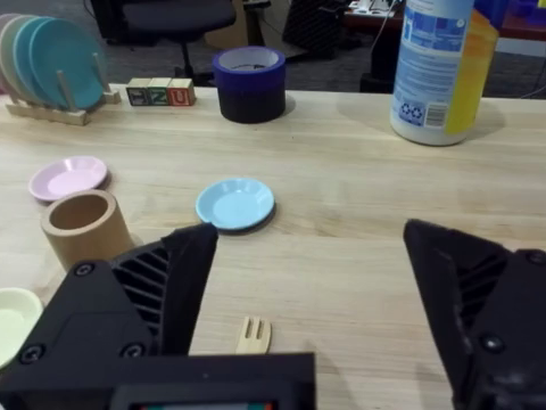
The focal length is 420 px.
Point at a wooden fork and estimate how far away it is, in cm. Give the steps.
Pixel: (255, 331)
Opposite edges: (240, 333), (270, 339)
Size in pixels = sqrt((270 - 240)**2 + (339 - 333)**2) = 31 px
True size ~ 2.3 cm
Distance from the camera = focal length * true size / size in pixels = 420 * 2.3 / 31 = 31.2 cm
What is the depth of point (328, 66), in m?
2.907
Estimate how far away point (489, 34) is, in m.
0.437
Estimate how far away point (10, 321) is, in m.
0.323
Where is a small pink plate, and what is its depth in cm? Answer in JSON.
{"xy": [76, 174], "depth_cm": 46.8}
